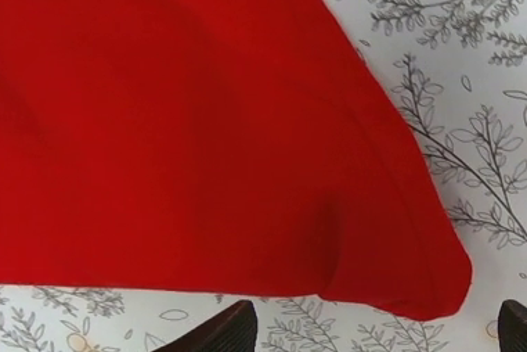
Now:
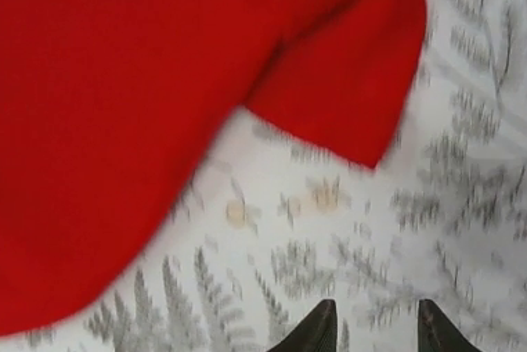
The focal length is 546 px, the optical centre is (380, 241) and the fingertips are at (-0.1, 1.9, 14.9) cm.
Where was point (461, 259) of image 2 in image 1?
[429, 76]
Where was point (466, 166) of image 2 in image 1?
out of view
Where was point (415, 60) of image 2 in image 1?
out of view
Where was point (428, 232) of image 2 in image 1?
[402, 36]
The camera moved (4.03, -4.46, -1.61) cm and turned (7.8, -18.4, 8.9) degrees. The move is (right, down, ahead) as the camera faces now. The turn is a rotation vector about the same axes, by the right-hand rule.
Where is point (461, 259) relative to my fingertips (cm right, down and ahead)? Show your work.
In image 1: (429, 76)
Lens distortion: small
Corrected for the turn = (429, 76) rotated by (-7.8, 18.4, -8.9) degrees = (590, 125)
Shift in y = 125 - 259 = -134 px
Pixels from centre = 125 - 241 = -116 px
Depth = (focal length * move down - pixels from centre * move ahead) / shift = (546 * (-4.46) - (-116) * (-1.61)) / (-134) = (-2435.16 - 186.76) / (-134) = -2621.92 / (-134) = 19.6 cm
Right of the camera = (x - centre x) * depth / focal length = (461 - 380) * 19.6 / 546 = 2.9 cm
Down from the camera = (y - centre y) * depth / focal length = (259 - 241) * 19.6 / 546 = 0.6 cm
Offset = (right, down, depth) - fingertips = (2.9, 0.6, 19.6) - (-0.1, 1.9, 14.9) = (3.0, -1.3, 4.7) cm
Would closing now pinch that exact spot? no
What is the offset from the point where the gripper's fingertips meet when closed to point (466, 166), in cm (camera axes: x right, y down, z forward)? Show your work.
In image 1: out of view, so can't triangulate
Depth by eye: about 18.7 cm
Right of the camera = (x - centre x) * depth / focal length = (466 - 380) * 18.7 / 546 = 2.9 cm
Down from the camera = (y - centre y) * depth / focal length = (166 - 241) * 18.7 / 546 = -2.6 cm
Offset = (right, down, depth) - fingertips = (2.9, -2.6, 18.7) - (-0.1, 1.9, 14.9) = (3.0, -4.5, 3.8) cm
Would closing now pinch that exact spot? no
